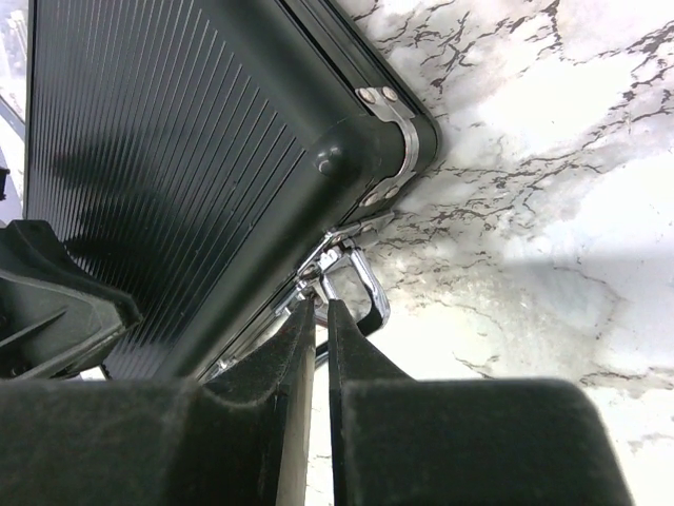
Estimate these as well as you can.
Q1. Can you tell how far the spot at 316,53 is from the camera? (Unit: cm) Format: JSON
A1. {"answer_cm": 12.6}

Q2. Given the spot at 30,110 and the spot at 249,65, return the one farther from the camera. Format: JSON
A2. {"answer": "spot at 30,110"}

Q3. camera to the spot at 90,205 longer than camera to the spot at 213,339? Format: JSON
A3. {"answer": true}

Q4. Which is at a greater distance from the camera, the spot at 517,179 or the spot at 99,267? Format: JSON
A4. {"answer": "spot at 99,267"}

